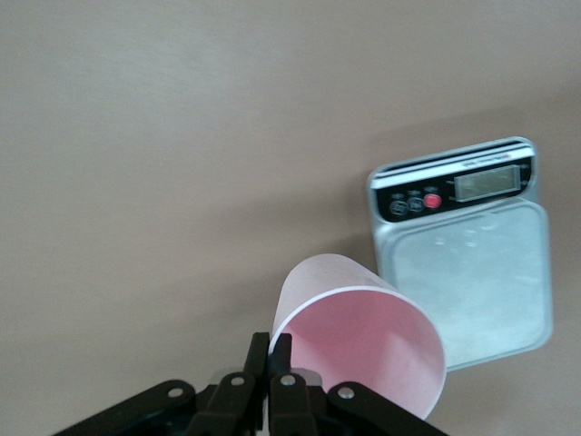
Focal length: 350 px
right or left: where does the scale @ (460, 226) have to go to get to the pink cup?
left
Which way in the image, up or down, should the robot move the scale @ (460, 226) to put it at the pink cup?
down
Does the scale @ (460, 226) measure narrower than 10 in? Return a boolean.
True
